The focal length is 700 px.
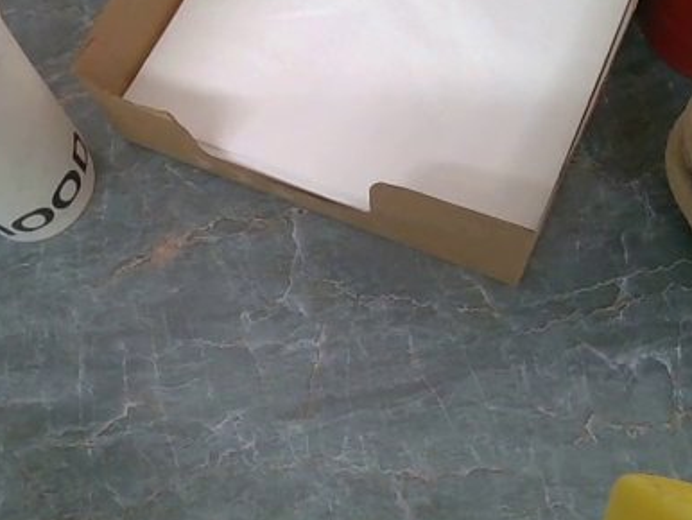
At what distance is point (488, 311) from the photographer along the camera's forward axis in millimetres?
294

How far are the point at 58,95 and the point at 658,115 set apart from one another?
0.29 metres

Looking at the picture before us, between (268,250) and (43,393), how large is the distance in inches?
4.69

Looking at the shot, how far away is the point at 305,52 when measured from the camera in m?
0.33

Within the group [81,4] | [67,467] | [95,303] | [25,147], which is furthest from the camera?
[81,4]

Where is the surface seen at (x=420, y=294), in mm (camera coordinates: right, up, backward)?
(30, -14, -299)

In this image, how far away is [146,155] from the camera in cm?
33.9

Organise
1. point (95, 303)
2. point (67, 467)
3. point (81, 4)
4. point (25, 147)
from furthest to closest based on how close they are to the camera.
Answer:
point (81, 4) > point (95, 303) > point (67, 467) > point (25, 147)

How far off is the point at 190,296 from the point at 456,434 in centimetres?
12.7

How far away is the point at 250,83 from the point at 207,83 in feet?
0.07

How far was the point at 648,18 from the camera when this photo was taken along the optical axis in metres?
0.32

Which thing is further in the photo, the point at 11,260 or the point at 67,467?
the point at 11,260

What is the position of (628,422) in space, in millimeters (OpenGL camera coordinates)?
(104, -60, -274)

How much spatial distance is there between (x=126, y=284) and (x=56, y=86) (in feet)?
0.41

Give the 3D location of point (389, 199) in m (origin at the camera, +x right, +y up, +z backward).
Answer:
(0.016, 0.023, -0.265)

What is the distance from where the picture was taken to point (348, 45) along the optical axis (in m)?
0.32

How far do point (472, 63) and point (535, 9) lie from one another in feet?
0.13

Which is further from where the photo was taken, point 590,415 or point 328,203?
point 328,203

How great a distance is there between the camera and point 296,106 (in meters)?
0.32

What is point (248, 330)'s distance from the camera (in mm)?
302

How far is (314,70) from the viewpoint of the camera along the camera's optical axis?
32.2 centimetres

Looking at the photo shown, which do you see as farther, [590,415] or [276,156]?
[276,156]

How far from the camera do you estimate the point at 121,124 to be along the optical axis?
0.32m
